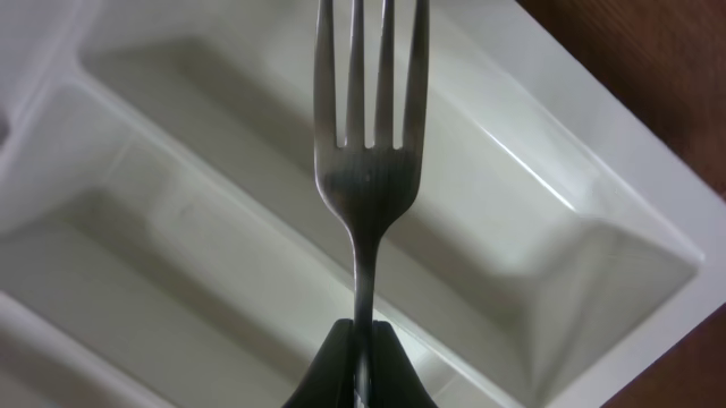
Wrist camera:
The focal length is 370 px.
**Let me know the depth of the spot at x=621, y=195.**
6.2 inches

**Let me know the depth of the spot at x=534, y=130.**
6.8 inches

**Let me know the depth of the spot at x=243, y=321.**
8.3 inches

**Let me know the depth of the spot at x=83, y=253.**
7.6 inches

